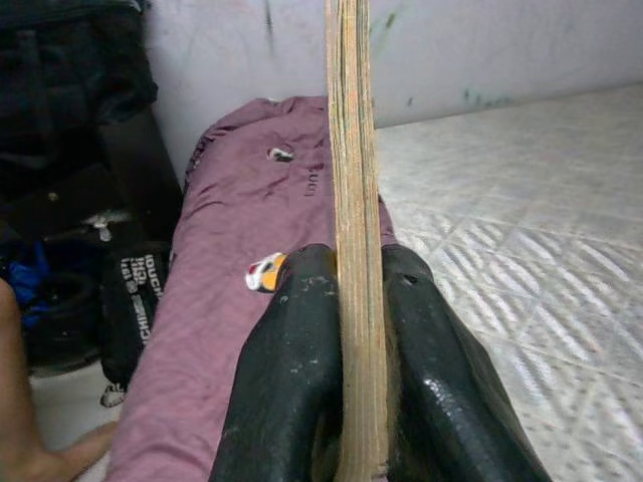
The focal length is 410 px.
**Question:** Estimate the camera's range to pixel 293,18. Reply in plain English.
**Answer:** Around 112.4 centimetres.

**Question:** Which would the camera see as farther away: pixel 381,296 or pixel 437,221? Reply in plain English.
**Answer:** The more distant is pixel 437,221.

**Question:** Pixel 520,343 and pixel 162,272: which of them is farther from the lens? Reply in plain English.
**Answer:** Pixel 162,272, it's more distant.

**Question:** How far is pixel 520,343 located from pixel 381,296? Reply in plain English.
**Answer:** About 53.5 centimetres, straight-line.

